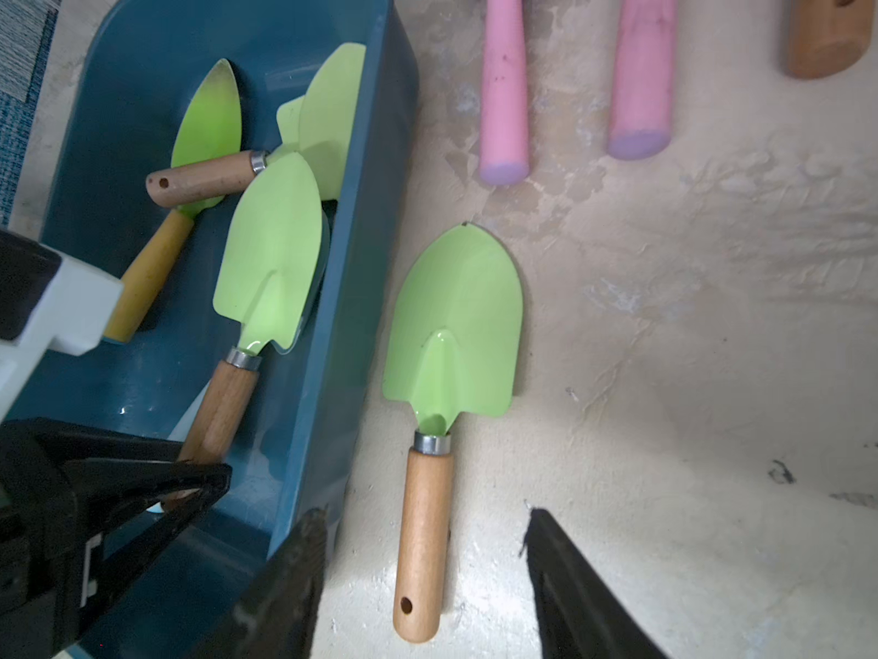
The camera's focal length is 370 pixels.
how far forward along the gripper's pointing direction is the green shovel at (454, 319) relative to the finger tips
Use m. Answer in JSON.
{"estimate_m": 0.110}

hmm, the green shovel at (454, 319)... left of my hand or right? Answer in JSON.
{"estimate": "right"}

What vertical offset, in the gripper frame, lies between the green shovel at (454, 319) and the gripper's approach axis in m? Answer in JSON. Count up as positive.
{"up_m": 0.006}

